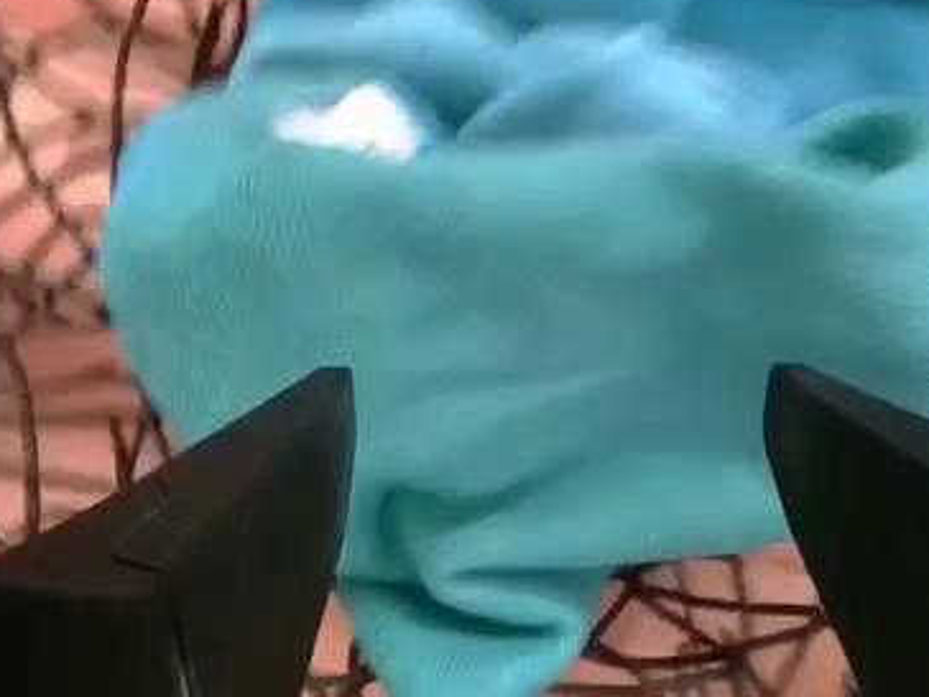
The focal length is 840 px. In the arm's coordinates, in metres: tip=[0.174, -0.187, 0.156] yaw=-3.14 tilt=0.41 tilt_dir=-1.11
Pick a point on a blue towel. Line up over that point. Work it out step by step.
Blue towel: pixel (529, 233)
Where the gripper would land: (597, 356)
Gap right in the image ~ -0.012 m
Gap up in the image ~ 0.025 m
Image right, in the arm's axes = (cos(yaw), sin(yaw)) = (cos(-3.14), sin(-3.14)) = (-1.000, -0.002)
Image up, in the arm's axes = (-sin(yaw), cos(yaw)) = (0.002, -1.000)
Move = gap right * image right + gap up * image up = -0.012 * (-1.000, -0.002) + 0.025 * (0.002, -1.000) = (0.012, -0.025) m
New position = tip + move = (0.174, -0.187) + (0.012, -0.025) = (0.186, -0.212) m
Distance to move = sqrt(0.012**2 + (-0.025)**2) = 0.028 m
Lined up before the move (within 0.02 m)? 0.028 >= 0.02, so no
